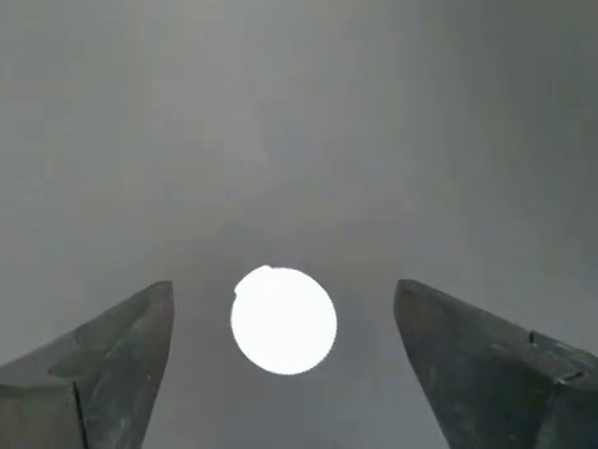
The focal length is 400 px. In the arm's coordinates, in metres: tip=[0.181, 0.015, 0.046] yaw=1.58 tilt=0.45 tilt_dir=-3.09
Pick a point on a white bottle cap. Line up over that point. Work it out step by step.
White bottle cap: at (283, 319)
Going straight down, the gripper lands at: (283, 295)
Gap right in the image ≈ 0.000 m
Gap up in the image ≈ -0.007 m
Image right, in the arm's axes = (cos(yaw), sin(yaw)) = (cos(1.58), sin(1.58)) = (-0.009, 1.000)
Image up, in the arm's axes = (-sin(yaw), cos(yaw)) = (-1.000, -0.009)
Move = gap right * image right + gap up * image up = 0.000 * (-0.009, 1.000) + (-0.007) * (-1.000, -0.009) = (0.007, 0.000) m
Goal = tip + move = (0.181, 0.015) + (0.007, 0.000) = (0.188, 0.015) m
Distance to move = sqrt(0.007^2 + 0.000^2) = 0.007 m
Already lined up (within 0.02 m)? 0.007 < 0.02, so yes
